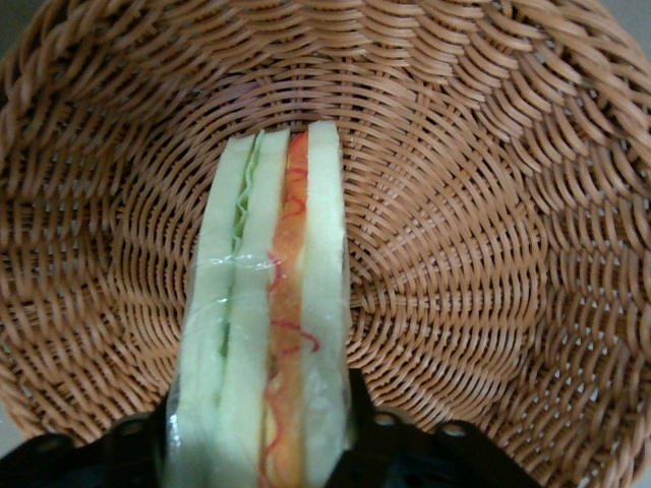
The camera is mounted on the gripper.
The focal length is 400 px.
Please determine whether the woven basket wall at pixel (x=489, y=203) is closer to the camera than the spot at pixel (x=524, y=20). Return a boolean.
false
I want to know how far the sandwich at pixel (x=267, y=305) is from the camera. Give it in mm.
129 mm, roughly.
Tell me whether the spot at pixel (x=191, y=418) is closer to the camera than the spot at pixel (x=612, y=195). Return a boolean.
true
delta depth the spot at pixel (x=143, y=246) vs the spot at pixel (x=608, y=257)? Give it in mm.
It's 39 mm farther away.
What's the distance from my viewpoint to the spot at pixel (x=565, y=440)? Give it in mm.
Estimated at 175 mm.
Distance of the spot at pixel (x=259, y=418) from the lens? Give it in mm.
Roughly 115 mm.
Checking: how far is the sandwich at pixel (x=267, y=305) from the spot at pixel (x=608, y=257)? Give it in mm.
I'd say 134 mm.
